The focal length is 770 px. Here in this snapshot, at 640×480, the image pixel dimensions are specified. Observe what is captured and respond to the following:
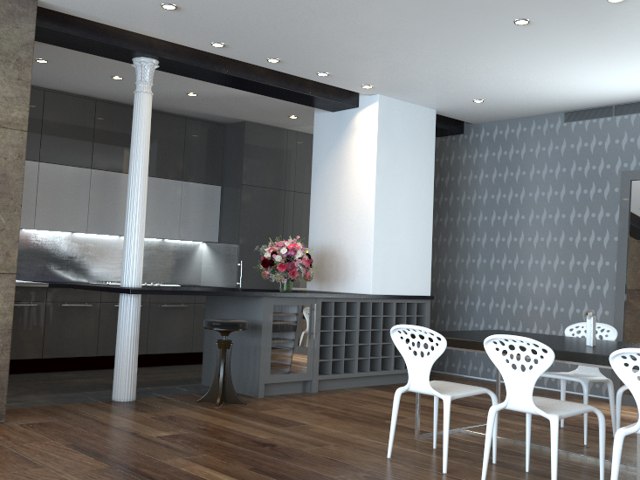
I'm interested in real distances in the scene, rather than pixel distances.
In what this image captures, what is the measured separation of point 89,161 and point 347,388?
12.5ft

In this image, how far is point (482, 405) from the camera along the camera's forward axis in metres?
7.08

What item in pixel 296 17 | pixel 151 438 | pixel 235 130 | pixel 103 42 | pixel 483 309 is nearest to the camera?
pixel 151 438

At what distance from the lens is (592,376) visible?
593cm

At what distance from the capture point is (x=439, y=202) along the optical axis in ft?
31.4

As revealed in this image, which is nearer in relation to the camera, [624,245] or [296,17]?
[296,17]

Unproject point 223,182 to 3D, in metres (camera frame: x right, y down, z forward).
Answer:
(-1.24, -0.73, 9.86)

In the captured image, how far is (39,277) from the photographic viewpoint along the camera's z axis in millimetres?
8637

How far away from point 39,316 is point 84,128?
216 cm

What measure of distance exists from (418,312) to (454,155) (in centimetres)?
211

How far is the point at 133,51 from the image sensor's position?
6386 millimetres

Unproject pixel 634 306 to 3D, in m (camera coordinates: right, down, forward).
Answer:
(3.05, 0.65, 7.57)

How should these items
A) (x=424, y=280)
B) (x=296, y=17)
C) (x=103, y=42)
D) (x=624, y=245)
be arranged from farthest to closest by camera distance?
1. (x=424, y=280)
2. (x=624, y=245)
3. (x=103, y=42)
4. (x=296, y=17)

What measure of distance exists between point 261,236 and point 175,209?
1.13 metres

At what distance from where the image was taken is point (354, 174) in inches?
320

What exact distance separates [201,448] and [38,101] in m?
4.92

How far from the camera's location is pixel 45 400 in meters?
6.33

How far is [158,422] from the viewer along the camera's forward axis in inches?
221

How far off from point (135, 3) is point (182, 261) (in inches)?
191

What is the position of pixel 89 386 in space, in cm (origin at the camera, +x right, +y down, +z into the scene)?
(-212, 134, 716)

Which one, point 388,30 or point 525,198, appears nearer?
point 388,30

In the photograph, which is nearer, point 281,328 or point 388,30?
point 388,30

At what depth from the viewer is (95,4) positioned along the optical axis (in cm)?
556
